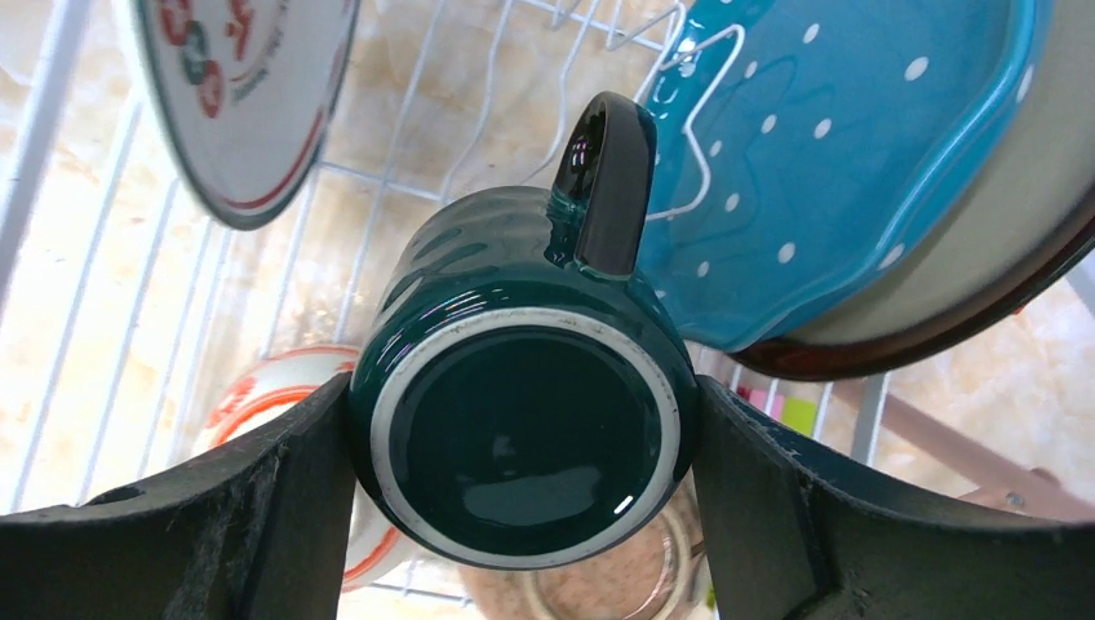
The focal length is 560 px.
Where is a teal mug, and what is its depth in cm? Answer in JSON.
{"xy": [526, 393], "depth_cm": 11.8}
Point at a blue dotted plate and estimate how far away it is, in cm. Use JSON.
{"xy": [846, 109], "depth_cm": 18.3}
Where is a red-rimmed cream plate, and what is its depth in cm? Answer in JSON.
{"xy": [240, 58], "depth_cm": 19.1}
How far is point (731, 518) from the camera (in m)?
0.115
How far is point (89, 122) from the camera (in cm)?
27.0
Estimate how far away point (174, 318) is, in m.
0.275
